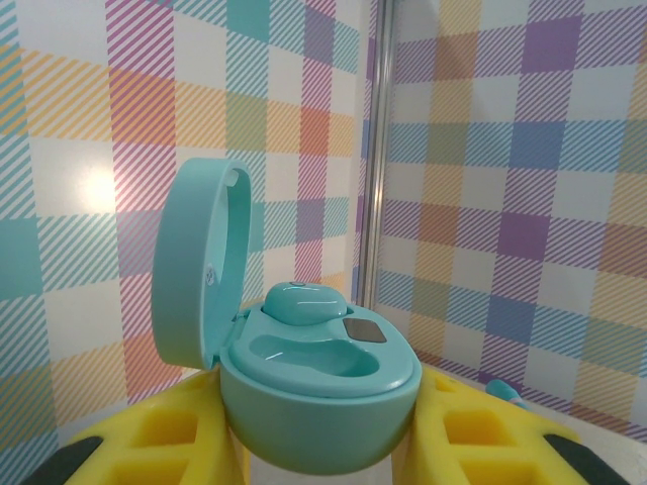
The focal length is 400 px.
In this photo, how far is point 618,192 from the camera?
682 mm

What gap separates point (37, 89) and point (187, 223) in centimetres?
48.5

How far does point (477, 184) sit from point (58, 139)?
28.92 inches

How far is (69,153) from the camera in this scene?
17.94 inches

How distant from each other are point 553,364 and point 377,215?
0.481 meters

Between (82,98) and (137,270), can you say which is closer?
(82,98)

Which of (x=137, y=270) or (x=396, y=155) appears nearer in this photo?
(x=137, y=270)

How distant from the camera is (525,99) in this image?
75.1 centimetres

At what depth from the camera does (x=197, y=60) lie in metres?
0.561

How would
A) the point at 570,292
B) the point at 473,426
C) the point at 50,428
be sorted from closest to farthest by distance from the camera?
the point at 473,426 → the point at 50,428 → the point at 570,292

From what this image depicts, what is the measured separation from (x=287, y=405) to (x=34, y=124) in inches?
19.62

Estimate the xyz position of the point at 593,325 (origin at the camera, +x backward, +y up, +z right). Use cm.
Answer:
(-72.7, -15.2, 51.1)

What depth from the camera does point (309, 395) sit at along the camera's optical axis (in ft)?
0.199

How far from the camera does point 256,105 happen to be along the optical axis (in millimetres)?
658

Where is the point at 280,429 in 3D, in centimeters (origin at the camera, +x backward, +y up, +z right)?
(-6.3, -2.9, -0.6)

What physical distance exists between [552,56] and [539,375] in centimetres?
61.3

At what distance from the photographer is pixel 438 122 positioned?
86.2 cm

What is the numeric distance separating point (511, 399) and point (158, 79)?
0.740 meters

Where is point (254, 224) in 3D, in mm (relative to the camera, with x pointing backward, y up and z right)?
(-699, 33, -111)

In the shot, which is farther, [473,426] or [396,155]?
[396,155]

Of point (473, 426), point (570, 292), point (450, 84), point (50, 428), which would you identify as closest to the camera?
point (473, 426)

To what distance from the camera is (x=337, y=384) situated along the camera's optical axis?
0.062 metres

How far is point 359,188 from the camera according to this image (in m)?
0.943
